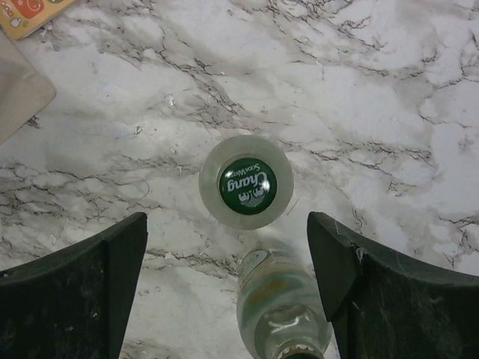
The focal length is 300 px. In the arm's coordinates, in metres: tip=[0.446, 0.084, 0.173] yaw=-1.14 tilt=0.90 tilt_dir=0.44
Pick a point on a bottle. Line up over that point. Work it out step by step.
Bottle: at (247, 182)
Spot straight below the gripper: (227, 216)
Error right in the image ≈ 0.010 m
Error up in the image ≈ 0.016 m
Image right, in the arm's axes = (cos(yaw), sin(yaw)) = (cos(-1.14), sin(-1.14)) = (0.418, -0.909)
Image up, in the arm's axes = (-sin(yaw), cos(yaw)) = (0.909, 0.418)
Move = error right × image right + error up × image up = 0.010 × (0.418, -0.909) + 0.016 × (0.909, 0.418) = (0.019, -0.002) m
New position = tip + move = (0.446, 0.084) + (0.019, -0.002) = (0.465, 0.082) m
Distance to move = √(0.019² + (-0.002)²) = 0.019 m
Lined up before the move (within 0.02 m)? 0.019 < 0.02, so yes
